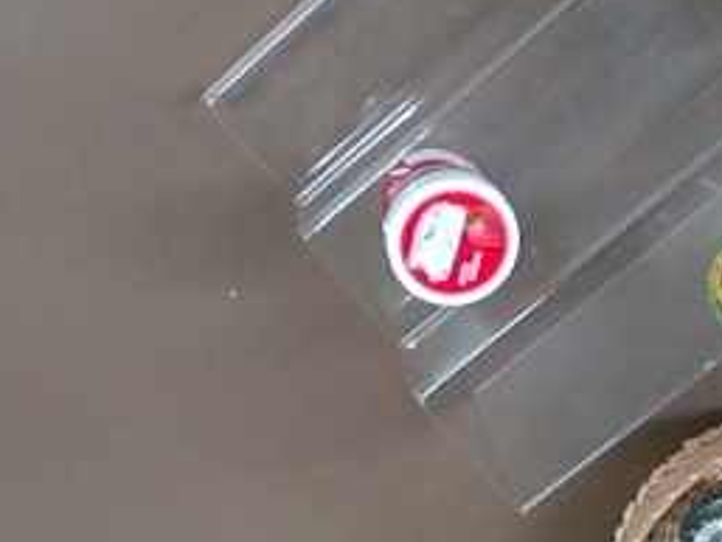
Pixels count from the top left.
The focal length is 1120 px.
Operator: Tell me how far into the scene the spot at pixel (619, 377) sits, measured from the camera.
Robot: 57.8 cm
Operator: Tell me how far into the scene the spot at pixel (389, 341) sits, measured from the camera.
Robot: 62.3 cm
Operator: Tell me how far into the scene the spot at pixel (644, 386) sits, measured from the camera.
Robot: 57.3 cm
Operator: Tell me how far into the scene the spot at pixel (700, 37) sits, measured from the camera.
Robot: 58.3 cm
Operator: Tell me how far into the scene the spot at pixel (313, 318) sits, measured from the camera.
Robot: 61.8 cm
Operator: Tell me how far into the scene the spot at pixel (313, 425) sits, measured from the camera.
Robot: 63.6 cm
